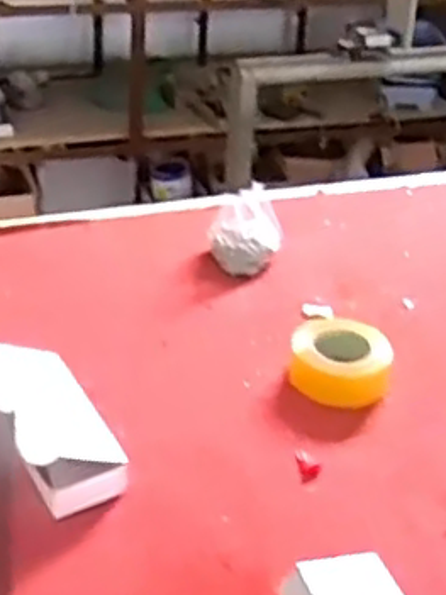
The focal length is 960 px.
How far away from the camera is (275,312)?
1.461 m

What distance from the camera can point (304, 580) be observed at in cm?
93.5

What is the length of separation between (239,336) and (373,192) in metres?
0.635

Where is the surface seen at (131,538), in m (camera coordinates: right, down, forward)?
(-0.100, 0.259, 1.057)

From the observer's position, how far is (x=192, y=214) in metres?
1.695

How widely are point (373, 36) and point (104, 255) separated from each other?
1.396 m

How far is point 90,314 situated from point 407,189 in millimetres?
814

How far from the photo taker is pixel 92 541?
3.441 ft

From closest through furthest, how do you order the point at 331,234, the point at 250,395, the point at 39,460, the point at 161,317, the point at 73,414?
the point at 39,460 < the point at 73,414 < the point at 250,395 < the point at 161,317 < the point at 331,234

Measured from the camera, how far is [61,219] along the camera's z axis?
65.07 inches

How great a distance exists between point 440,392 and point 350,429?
0.161 m

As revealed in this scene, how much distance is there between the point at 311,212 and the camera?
5.750 feet

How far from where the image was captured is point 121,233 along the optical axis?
159.9cm

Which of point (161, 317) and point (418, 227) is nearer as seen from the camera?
point (161, 317)

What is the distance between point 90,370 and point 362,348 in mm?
364

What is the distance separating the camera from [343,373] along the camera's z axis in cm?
127.0

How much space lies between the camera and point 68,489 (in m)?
1.045

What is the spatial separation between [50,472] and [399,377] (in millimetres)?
513

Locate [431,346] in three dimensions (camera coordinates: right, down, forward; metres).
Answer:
(0.300, 0.070, 1.394)

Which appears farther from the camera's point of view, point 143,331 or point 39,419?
point 143,331

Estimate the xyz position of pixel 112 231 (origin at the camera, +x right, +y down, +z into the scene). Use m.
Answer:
(-0.186, -0.112, 1.607)

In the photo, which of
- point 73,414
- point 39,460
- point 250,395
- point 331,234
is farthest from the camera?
point 331,234

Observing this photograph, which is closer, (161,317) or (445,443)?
(445,443)
